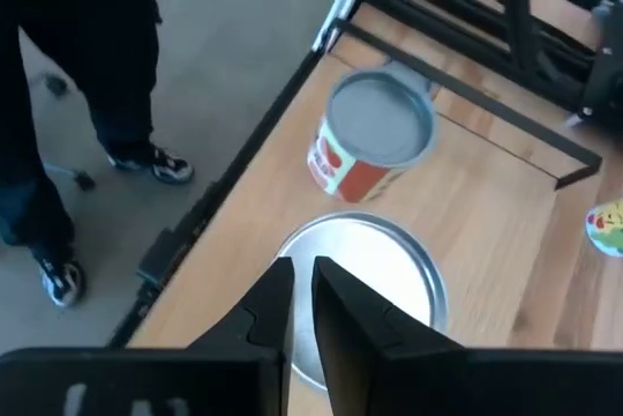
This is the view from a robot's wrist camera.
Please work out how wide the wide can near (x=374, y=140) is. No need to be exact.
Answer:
Around 6 centimetres, I'd say.
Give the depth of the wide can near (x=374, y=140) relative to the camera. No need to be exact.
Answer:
Roughly 20 centimetres from the viewpoint.
